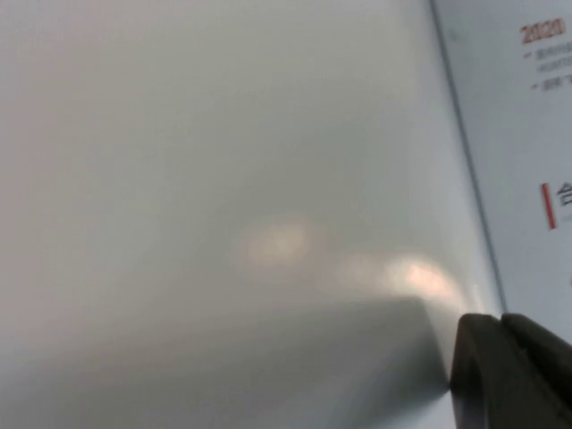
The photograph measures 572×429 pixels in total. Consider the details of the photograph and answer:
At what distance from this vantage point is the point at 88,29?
90 mm

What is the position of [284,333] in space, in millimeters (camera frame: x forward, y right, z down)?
(102, 0, 21)

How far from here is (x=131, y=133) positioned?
0.294 feet

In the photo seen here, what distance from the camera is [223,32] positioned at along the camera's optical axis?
99 mm

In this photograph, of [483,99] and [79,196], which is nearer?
[79,196]

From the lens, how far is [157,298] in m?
0.090

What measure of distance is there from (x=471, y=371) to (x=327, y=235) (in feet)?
0.122

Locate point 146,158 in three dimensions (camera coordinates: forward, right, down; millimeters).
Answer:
(90, -23, -11)

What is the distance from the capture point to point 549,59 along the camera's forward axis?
0.498 feet

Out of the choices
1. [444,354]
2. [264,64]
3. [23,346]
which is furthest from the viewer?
[444,354]

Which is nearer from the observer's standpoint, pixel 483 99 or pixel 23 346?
pixel 23 346

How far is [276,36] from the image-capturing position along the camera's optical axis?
0.105 m

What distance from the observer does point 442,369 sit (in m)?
0.129

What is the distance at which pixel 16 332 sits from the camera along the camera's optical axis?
81mm

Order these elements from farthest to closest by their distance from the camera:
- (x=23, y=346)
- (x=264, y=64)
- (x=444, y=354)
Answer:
(x=444, y=354) → (x=264, y=64) → (x=23, y=346)

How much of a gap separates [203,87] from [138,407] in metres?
0.056

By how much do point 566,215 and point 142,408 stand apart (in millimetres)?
124

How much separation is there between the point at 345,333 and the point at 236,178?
0.041m

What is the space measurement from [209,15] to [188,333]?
56mm

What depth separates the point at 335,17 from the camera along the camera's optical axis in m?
0.113

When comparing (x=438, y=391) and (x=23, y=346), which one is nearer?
(x=23, y=346)

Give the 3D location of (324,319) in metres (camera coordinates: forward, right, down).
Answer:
(0.110, 0.009, 0.020)
